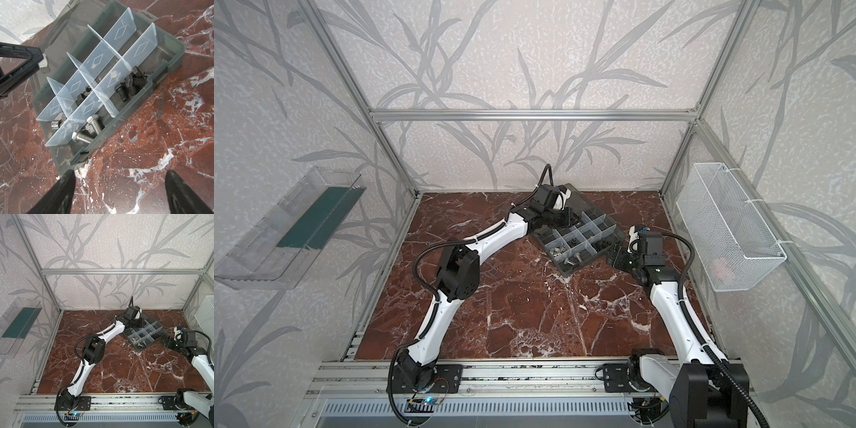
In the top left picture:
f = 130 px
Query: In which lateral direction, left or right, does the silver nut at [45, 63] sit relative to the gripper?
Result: left
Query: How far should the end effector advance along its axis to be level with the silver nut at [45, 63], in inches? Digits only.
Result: 5.2
